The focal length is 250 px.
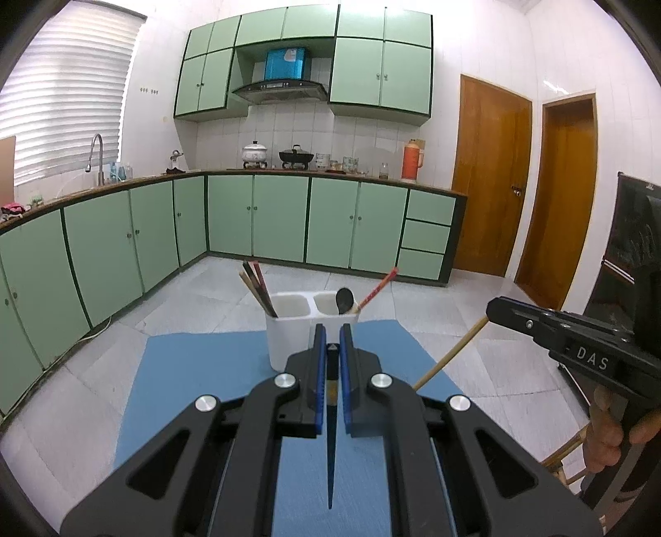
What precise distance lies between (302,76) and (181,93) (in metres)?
1.202

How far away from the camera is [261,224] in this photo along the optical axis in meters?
1.996

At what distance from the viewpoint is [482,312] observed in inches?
65.05

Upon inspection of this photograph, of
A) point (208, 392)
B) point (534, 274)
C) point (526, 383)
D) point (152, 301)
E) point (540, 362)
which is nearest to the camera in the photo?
point (208, 392)

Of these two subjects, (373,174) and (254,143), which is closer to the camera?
(254,143)

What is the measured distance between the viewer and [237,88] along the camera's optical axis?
1.779 meters

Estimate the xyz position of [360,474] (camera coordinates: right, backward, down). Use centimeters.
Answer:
(3.6, -24.7, 26.1)

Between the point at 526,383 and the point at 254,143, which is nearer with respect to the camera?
the point at 526,383

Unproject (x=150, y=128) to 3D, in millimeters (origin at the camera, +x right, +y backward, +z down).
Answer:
(-1612, -1552, -1261)

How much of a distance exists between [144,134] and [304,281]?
6.329ft

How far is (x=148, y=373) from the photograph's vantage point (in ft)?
1.114

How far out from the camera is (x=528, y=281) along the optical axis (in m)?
2.176

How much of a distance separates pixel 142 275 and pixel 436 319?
1939 mm

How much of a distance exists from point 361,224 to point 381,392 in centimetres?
185.8

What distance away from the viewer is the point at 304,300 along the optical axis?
41.7cm

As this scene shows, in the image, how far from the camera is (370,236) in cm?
190.4

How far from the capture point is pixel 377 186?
1747mm

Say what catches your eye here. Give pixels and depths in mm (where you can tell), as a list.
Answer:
- dark chopstick (331, 454)
- red chopstick (378, 289): 364 mm
- white two-cup utensil holder (288, 330): 371 mm
- blue mat (198, 371): 375 mm
- black spoon (343, 300): 436 mm
